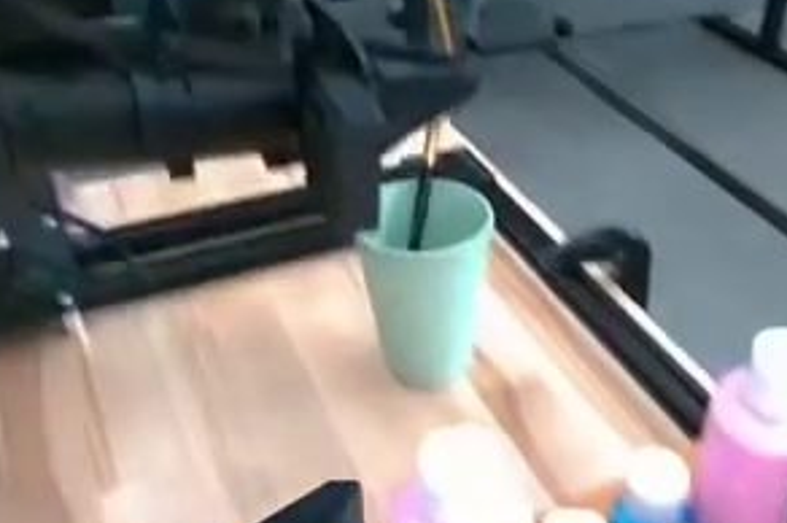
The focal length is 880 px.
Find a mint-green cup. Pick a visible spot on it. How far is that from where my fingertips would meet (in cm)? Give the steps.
Where the fingertips would meet: at (595, 508), depth ≈ 10.9 cm
Mint-green cup: at (424, 281), depth ≈ 48.5 cm
Forward = object depth - fingertip depth = 48.5 - 10.9 = 37.6 cm
Right of the fingertips ≈ -5.8 cm
Down from the fingertips ≈ -6.1 cm
Distance = √(forward² + right² + down²) = √(37.6² + (-5.8)² + (-6.1)²) = 38.5 cm
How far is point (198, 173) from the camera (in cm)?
72.3
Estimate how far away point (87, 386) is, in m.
0.54
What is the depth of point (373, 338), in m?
0.58
